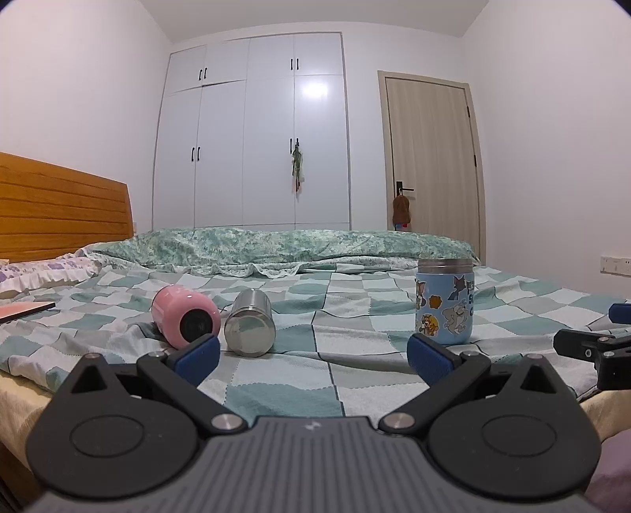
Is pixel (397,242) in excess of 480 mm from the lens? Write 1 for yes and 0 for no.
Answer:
1
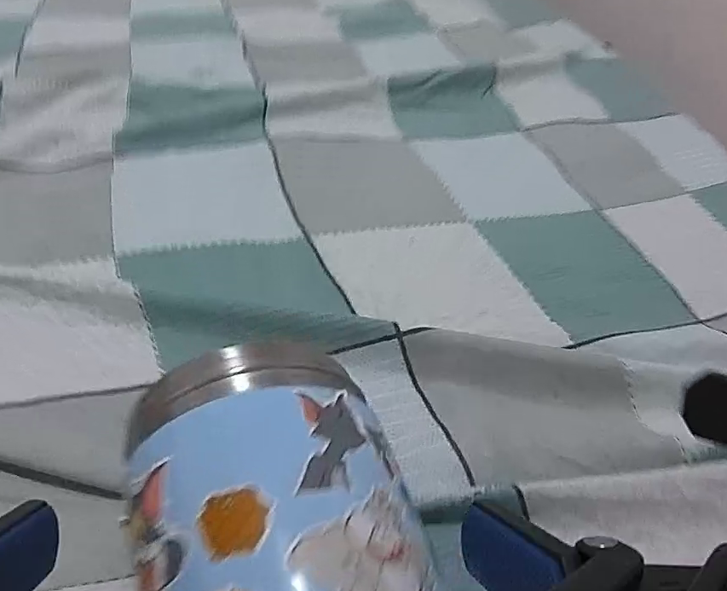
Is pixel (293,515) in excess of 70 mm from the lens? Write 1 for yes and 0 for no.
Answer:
1
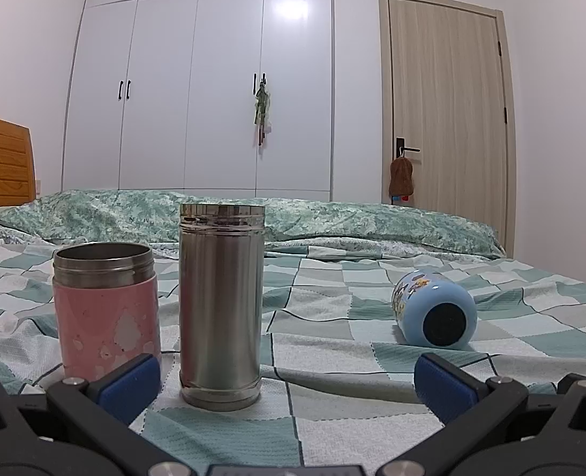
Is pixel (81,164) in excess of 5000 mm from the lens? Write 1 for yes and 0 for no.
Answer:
0
